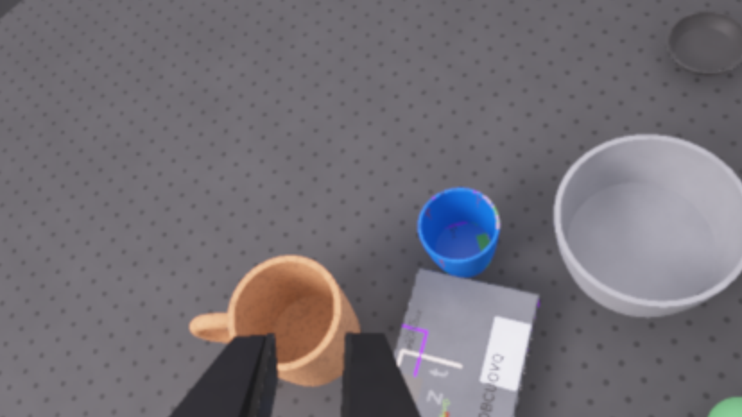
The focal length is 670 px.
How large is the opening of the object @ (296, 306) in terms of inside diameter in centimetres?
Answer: 7
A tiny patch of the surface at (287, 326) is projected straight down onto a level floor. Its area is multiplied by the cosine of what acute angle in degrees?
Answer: 1
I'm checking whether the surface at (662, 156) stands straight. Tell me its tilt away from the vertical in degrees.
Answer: 7
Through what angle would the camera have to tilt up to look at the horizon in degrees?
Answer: 63
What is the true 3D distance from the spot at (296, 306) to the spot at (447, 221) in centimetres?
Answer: 13
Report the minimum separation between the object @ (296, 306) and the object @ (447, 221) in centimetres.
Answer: 6
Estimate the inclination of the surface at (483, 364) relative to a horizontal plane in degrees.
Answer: 0
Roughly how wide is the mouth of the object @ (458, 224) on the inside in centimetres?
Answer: 5
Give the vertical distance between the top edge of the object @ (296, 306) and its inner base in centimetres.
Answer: 7
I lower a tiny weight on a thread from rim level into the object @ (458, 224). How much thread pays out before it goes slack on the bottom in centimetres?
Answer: 4
